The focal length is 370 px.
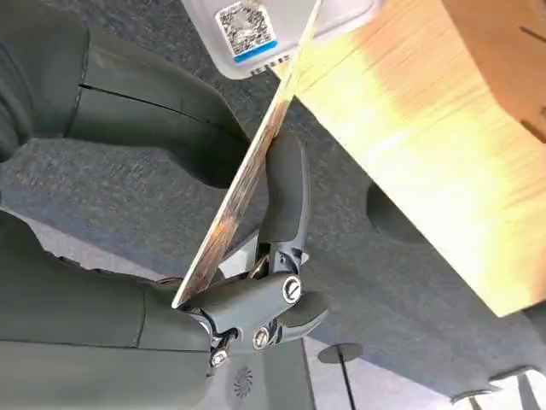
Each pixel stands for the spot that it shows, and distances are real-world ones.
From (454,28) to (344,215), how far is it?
4.105 ft

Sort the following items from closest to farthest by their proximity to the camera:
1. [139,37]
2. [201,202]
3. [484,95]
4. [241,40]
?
[241,40] → [484,95] → [139,37] → [201,202]

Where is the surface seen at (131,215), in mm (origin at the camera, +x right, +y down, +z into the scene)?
(-505, 38, 1291)

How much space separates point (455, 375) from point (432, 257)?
1.744m

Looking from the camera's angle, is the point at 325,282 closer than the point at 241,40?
No

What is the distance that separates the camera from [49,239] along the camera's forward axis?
52.05 inches

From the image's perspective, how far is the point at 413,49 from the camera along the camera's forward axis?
0.712ft

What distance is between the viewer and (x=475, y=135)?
270 millimetres

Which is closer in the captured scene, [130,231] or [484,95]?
[484,95]

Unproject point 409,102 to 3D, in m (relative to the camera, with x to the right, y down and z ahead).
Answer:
(0.087, -0.066, 0.242)

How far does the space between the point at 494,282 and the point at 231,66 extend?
39.3cm

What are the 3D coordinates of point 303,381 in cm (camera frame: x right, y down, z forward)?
(9.9, 58.6, 122.8)

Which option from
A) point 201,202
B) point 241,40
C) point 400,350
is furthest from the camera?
point 400,350

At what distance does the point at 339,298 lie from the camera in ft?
6.179

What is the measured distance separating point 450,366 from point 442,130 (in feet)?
9.928

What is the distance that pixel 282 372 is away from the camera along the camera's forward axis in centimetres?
118.0

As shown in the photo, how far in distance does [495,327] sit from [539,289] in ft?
7.492

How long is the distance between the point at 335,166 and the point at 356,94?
3.429ft

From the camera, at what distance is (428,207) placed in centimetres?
31.7

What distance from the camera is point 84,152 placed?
108.2 cm

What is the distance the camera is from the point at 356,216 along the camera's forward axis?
57.42 inches

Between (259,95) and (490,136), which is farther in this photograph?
(259,95)

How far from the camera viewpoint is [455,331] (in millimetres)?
2331
